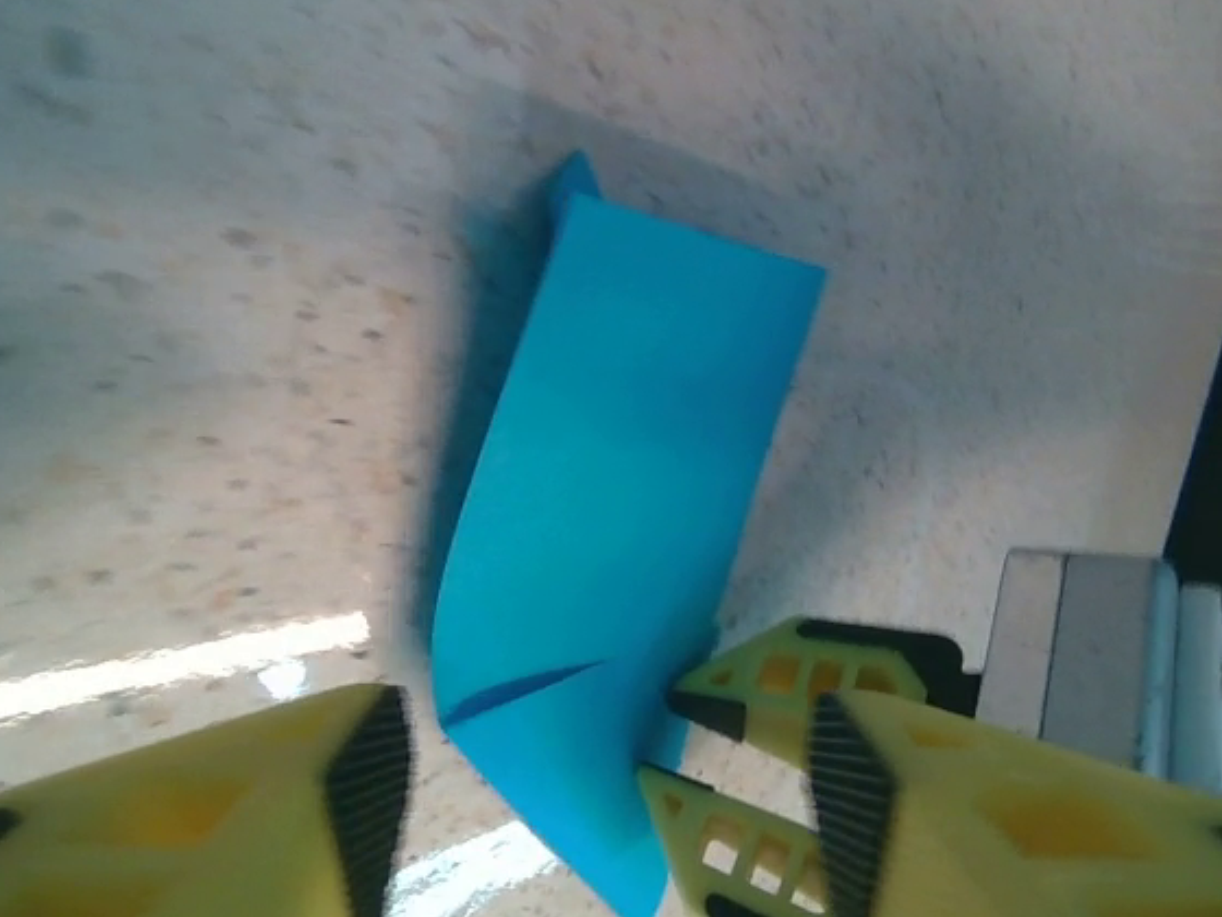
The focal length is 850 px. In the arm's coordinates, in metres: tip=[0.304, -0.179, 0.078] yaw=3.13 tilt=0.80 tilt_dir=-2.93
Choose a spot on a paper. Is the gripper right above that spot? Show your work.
Paper: pixel (631, 459)
Spot straight below the gripper: (314, 531)
Gap right in the picture ≈ 0.069 m
Gap up in the picture ≈ -0.004 m
Picture right, in the arm's axes = (cos(yaw), sin(yaw)) = (cos(3.13), sin(3.13)) = (-1.000, 0.012)
Picture up, in the arm's axes = (-sin(yaw), cos(yaw)) = (-0.012, -1.000)
Move = gap right · picture right + gap up · picture up = 0.069 · (-1.000, 0.012) + (-0.004) · (-0.012, -1.000) = (-0.069, 0.005) m
Target = tip + move = (0.304, -0.179) + (-0.069, 0.005) = (0.235, -0.174) m
Length of the move = √((-0.069)² + 0.005²) = 0.069 m
Lined up (within 0.02 m)? 0.069 ≥ 0.02, so no
